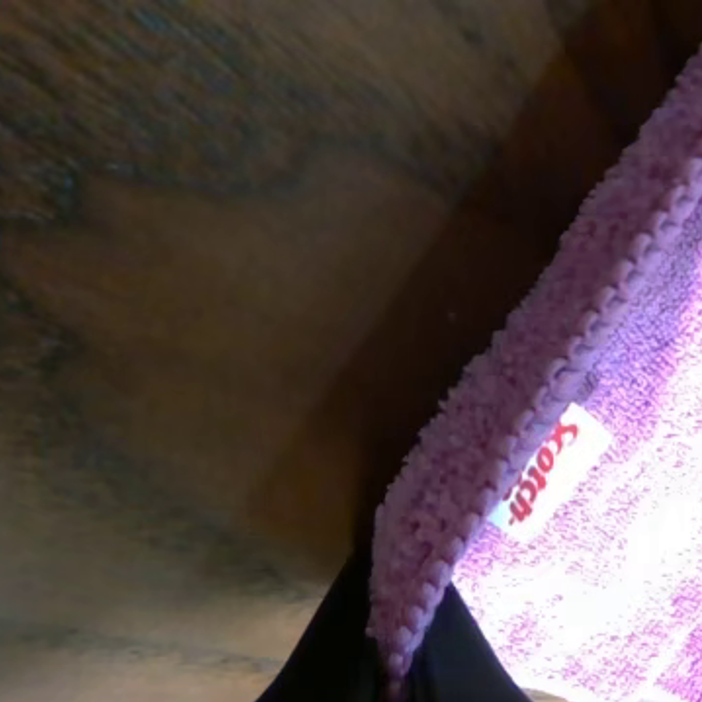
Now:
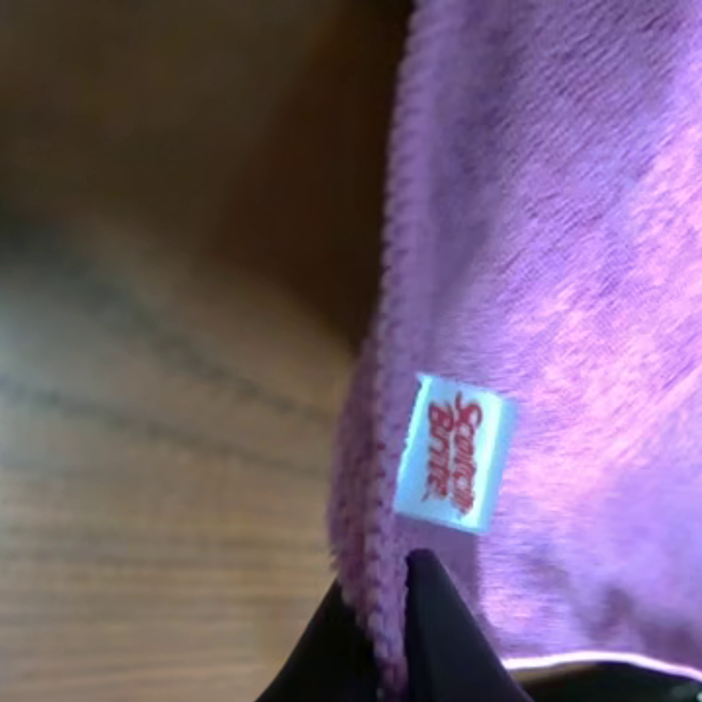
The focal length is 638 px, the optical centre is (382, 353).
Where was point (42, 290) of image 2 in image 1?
[131, 534]
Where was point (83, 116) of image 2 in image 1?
[214, 357]
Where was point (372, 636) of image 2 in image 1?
on the gripper
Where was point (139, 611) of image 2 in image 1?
out of view
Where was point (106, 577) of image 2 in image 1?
out of view
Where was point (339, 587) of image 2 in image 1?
on the gripper
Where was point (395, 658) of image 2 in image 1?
on the gripper
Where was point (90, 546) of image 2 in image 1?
out of view
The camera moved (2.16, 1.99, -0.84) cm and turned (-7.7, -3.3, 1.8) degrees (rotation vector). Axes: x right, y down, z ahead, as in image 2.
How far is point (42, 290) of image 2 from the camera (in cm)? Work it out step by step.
Same point in image 1: (131, 534)
Lens distortion: small
With the camera's turn undone = (131, 534) rotated by (7.7, 3.3, -1.8) degrees = (183, 448)
Disparity in y = 448 - 290 = 158 px
Pixels from centre = 448 - 353 = 95 px
Depth = (focal length × move down - pixels from centre × move ahead) / disparity = (638 × 1.99 - 95 × (-0.84)) / 158 = (1269.62 - (-79.8)) / 158 = 1349.42 / 158 = 8.5 cm
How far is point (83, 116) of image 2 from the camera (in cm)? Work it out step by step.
Same point in image 1: (214, 357)
Lens distortion: small
With the camera's turn undone = (214, 357) rotated by (7.7, 3.3, -1.8) degrees = (251, 276)
Disparity in x = 251 - 83 = 168 px
Pixels from centre = 251 - 382 = -131 px
Depth = (focal length × move right - pixels from centre × move ahead) / disparity = (638 × 2.16 - (-131) × (-0.84)) / 168 = (1378.08 - 110.04) / 168 = 1268.04 / 168 = 7.5 cm
